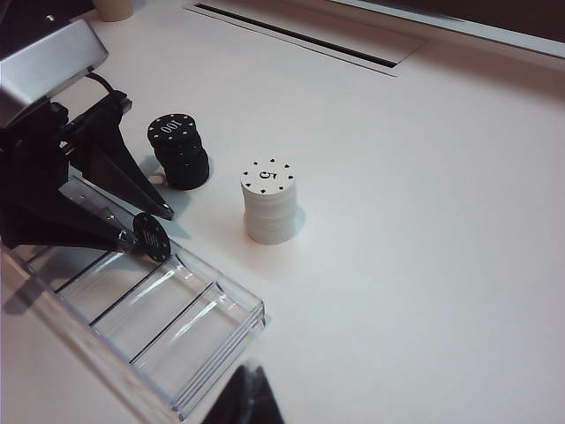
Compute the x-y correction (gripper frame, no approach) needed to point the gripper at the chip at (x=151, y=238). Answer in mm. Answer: Left: 90 millimetres / down: 82 millimetres.
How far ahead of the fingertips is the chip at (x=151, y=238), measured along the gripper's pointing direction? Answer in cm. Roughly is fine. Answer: 17 centimetres.
